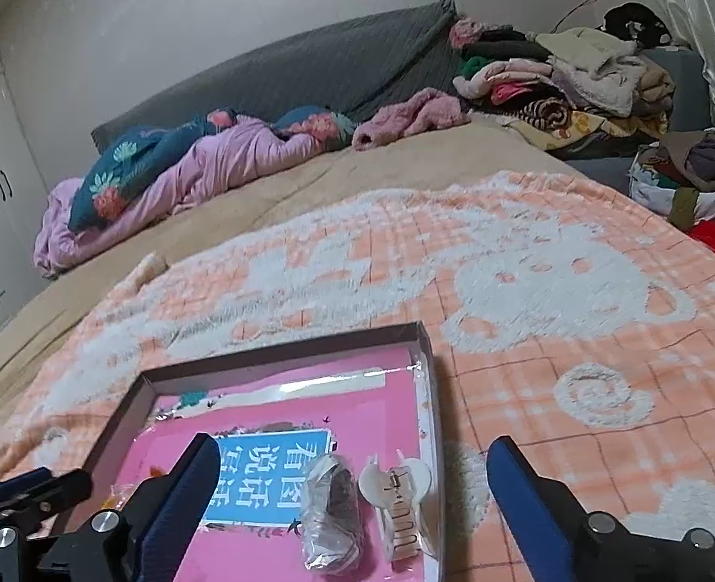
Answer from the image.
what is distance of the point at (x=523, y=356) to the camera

303 mm

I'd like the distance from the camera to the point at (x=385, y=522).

187 mm

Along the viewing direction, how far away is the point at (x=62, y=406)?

440 mm

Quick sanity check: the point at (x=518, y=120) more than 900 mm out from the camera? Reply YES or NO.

YES

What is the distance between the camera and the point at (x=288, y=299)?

502 mm

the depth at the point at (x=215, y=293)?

595 mm

